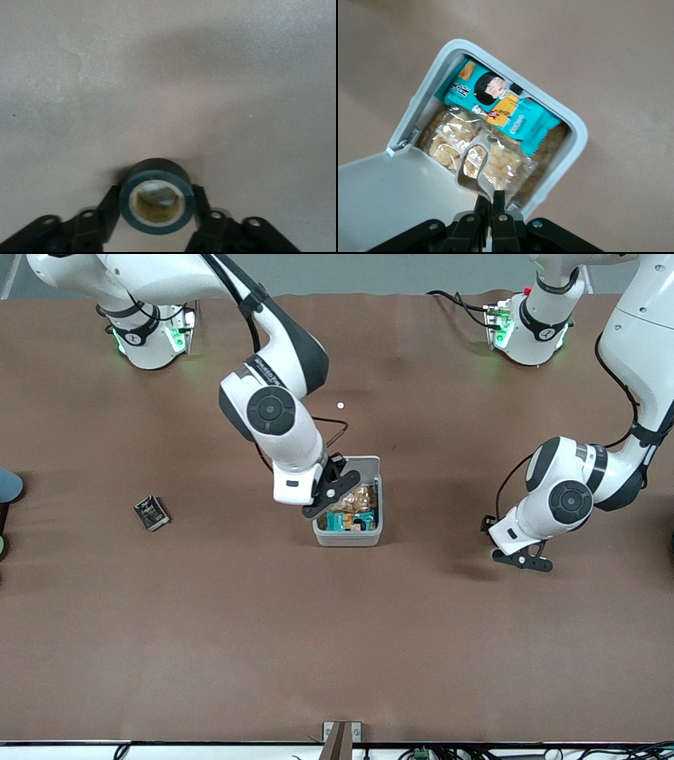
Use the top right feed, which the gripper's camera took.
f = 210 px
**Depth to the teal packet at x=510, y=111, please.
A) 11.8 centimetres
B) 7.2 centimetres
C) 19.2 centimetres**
C

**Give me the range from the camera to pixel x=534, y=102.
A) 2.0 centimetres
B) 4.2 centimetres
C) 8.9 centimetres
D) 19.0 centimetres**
D

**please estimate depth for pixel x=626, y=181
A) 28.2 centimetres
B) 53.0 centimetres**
A

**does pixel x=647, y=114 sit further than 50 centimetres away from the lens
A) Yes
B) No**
B

